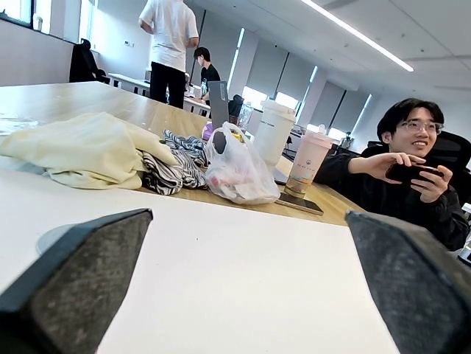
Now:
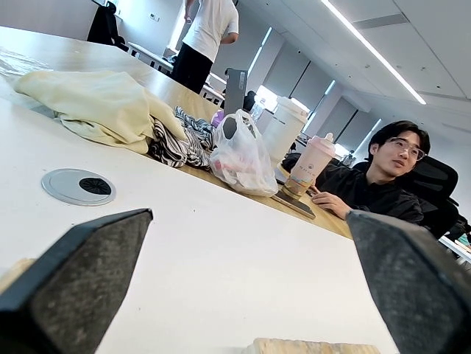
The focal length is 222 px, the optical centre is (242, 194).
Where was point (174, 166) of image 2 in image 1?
[171, 193]
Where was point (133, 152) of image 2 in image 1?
[126, 190]
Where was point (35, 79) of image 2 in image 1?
[16, 140]
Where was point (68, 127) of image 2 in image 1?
[57, 181]
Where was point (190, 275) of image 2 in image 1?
[202, 314]
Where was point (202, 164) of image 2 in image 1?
[198, 184]
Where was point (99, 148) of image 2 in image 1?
[91, 194]
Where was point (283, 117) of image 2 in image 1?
[271, 120]
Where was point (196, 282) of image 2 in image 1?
[209, 320]
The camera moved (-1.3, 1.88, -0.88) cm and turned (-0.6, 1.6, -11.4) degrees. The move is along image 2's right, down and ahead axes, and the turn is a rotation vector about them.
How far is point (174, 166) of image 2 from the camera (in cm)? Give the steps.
In image 1: (171, 193)
Lens distortion: small
With the camera's turn undone = (171, 193) rotated by (0.6, -1.6, 11.4) degrees = (166, 176)
Shift in y = 176 - 166 = 10 px
Pixels from centre = 176 - 194 = -18 px
Depth = (focal length * move down - pixels from centre * move ahead) / shift = (222 * 1.88 - (-18) * (-0.88)) / 10 = (417.36 - 15.84) / 10 = 401.52 / 10 = 40.2 cm
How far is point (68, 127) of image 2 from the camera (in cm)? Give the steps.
In image 1: (57, 181)
Lens distortion: small
With the camera's turn undone = (57, 181) rotated by (0.6, -1.6, 11.4) degrees = (53, 140)
Shift in x = 53 - 68 = -15 px
Pixels from centre = 53 - 242 = -189 px
Depth = (focal length * move right - pixels from centre * move ahead) / shift = (222 * (-1.3) - (-189) * (-0.88)) / (-15) = (-288.6 - 166.32) / (-15) = -454.92 / (-15) = 30.3 cm
